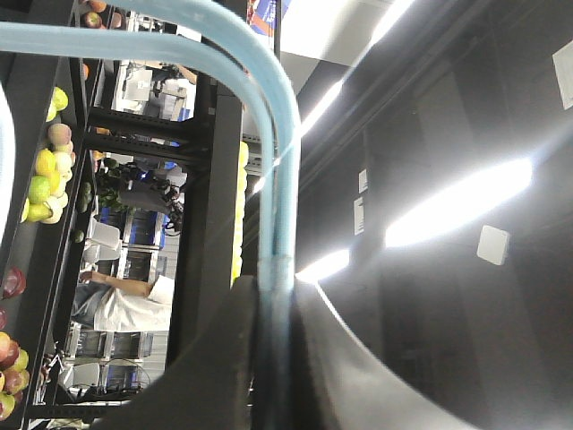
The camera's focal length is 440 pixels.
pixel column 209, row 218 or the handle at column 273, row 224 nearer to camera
handle at column 273, row 224
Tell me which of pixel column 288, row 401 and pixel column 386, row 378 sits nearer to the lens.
pixel column 386, row 378
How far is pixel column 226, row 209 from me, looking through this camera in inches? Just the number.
61.2
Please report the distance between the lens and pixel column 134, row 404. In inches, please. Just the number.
2.5
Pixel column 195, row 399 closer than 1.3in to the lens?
No
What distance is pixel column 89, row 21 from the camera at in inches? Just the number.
68.4
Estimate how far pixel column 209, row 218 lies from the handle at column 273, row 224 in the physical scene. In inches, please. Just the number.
56.9
